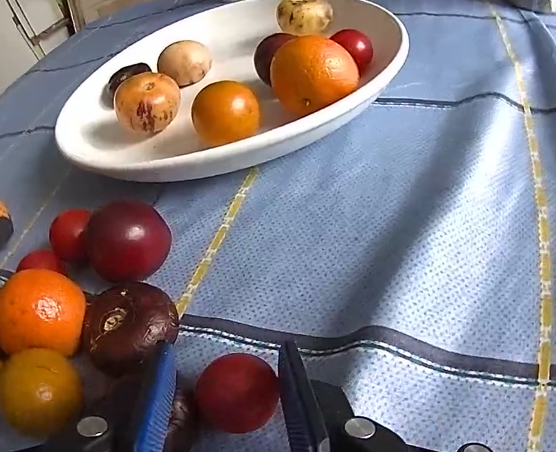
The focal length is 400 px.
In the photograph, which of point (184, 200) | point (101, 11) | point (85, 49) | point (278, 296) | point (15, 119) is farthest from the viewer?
point (101, 11)

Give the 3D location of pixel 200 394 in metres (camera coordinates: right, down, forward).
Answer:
(-0.024, 0.053, 0.117)

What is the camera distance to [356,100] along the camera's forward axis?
18.0cm

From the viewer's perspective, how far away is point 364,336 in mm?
133

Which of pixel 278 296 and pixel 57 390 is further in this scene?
pixel 278 296

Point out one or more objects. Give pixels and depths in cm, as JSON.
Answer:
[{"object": "dark red plum", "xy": [129, 241], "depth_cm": 16.2}, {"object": "orange", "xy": [313, 73], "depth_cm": 19.1}, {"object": "small red fruit", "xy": [237, 392], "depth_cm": 11.3}]

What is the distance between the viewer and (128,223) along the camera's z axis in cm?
16.4

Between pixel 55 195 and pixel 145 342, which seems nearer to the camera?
pixel 145 342

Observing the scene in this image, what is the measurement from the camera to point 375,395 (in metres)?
0.118

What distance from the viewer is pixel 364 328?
13.5 centimetres

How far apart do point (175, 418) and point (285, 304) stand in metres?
0.063

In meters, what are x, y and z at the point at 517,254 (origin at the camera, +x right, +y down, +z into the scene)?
(0.099, 0.010, 0.143)

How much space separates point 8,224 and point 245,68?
210 mm

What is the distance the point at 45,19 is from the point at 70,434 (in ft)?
5.846

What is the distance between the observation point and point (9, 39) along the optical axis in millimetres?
1167

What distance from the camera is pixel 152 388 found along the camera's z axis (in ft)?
0.293

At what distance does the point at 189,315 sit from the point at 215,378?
51mm

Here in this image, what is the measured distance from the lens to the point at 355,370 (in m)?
0.122
